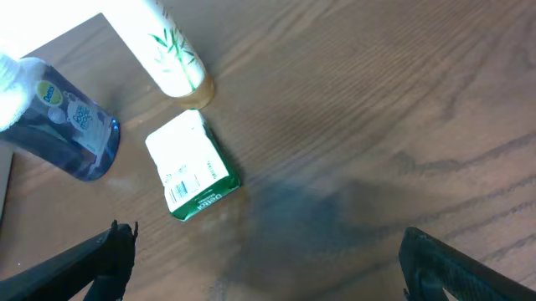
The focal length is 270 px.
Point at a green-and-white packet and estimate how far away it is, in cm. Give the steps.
Pixel: (192, 165)
Edge pixels: (161, 180), (217, 146)
Apparent span = sqrt((217 - 161)^2 + (180 - 146)^2) = 66 px
Real span: about 5.3 cm
Depth = focal length * real span / apparent span = 270 * 5.3 / 66 = 21.7 cm
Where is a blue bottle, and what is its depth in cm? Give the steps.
Pixel: (58, 125)
Edge pixels: (33, 153), (69, 82)
Apparent span = sqrt((69 - 33)^2 + (153 - 82)^2) = 80 px
Real span: about 7.1 cm
Depth = focal length * real span / apparent span = 270 * 7.1 / 80 = 24.0 cm
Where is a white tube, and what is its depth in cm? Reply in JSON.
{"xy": [163, 50], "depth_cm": 23.5}
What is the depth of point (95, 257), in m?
0.075
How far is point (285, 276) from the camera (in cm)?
18.2
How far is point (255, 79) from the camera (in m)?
0.288
